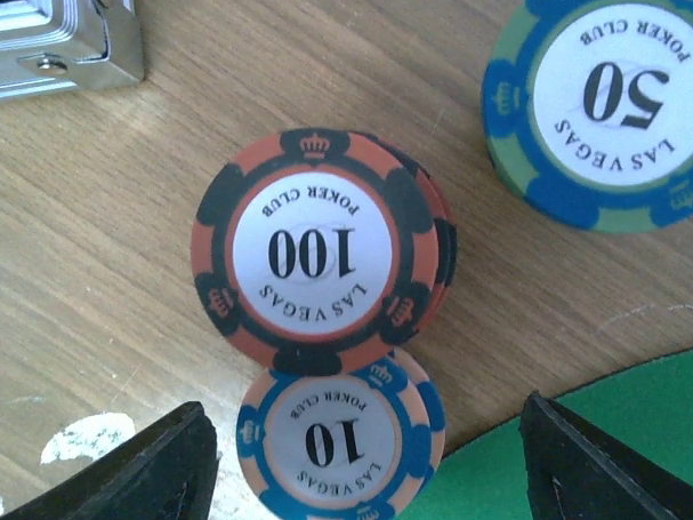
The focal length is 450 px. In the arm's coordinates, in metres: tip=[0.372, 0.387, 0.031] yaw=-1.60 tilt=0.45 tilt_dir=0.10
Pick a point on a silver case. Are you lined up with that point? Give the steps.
Silver case: at (62, 41)
Where the gripper would land: (369, 425)
Error right in the picture: about -0.058 m
Error up in the picture: about 0.079 m
Picture right, in the arm's axes = (cos(yaw), sin(yaw)) = (cos(-1.60), sin(-1.60)) = (-0.029, -1.000)
Picture up, in the arm's axes = (-sin(yaw), cos(yaw)) = (1.000, -0.029)
Move = error right * picture right + error up * picture up = -0.058 * (-0.029, -1.000) + 0.079 * (1.000, -0.029) = (0.081, 0.056) m
Target = tip + move = (0.372, 0.387) + (0.081, 0.056) = (0.453, 0.443) m
Length of the move = sqrt(0.081^2 + 0.056^2) = 0.098 m
Lined up (within 0.02 m)? 0.098 >= 0.02, so no
